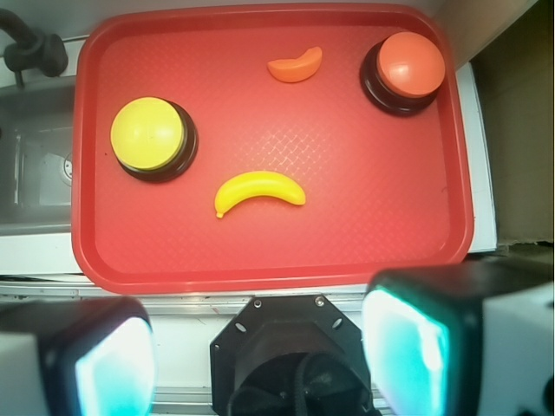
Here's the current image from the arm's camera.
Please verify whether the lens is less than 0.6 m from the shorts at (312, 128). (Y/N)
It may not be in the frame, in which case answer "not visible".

not visible

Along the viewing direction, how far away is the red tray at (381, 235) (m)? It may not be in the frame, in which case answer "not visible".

0.298 m.

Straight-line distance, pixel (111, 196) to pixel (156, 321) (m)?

0.140 m.

